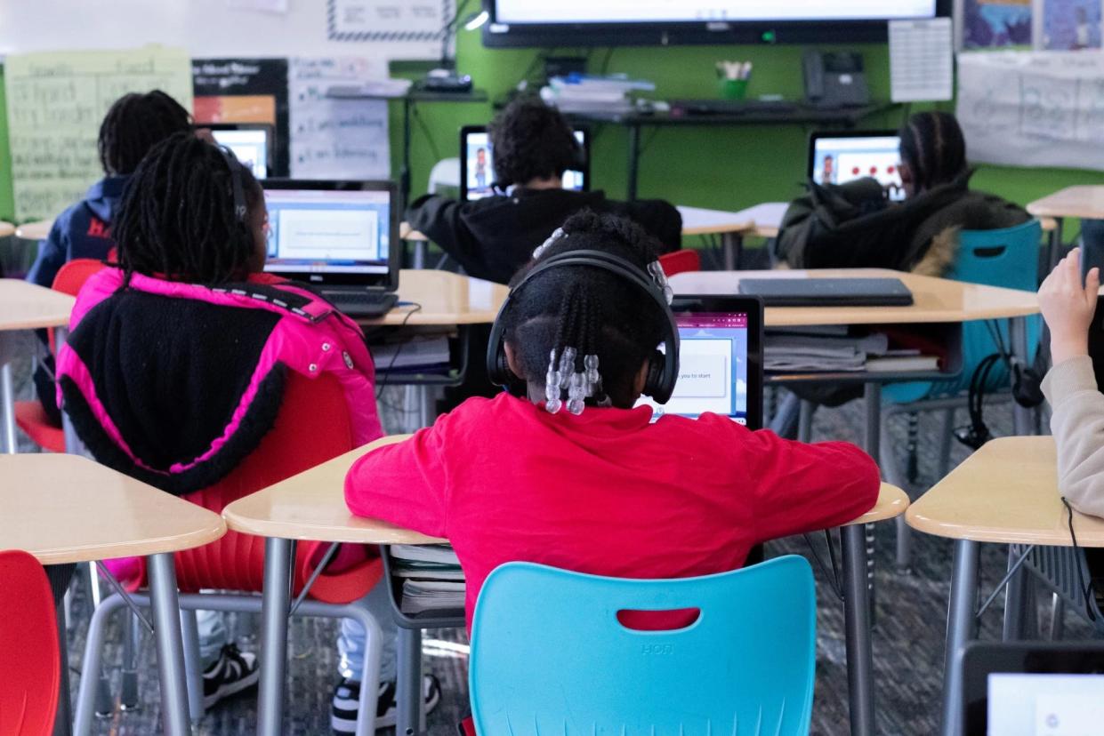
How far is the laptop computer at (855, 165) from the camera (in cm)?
481.6
